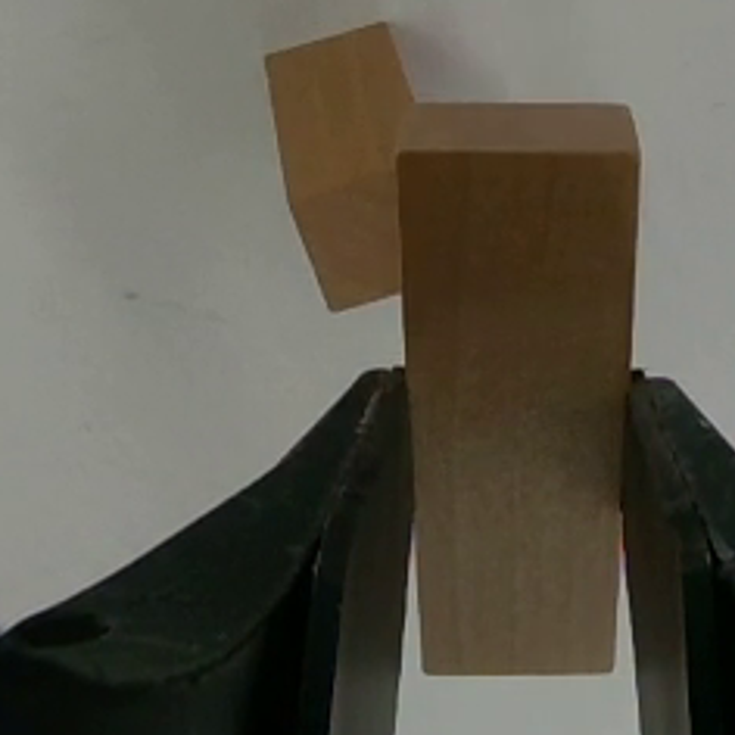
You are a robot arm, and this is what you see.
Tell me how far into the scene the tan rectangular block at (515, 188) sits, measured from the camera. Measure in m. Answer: I'd estimate 0.124 metres.
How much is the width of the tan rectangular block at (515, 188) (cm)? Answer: Around 2.4 centimetres across.
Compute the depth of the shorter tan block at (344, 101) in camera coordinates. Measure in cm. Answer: It's about 21.1 centimetres away.
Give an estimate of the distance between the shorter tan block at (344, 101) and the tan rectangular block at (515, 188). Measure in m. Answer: My estimate is 0.093 metres.
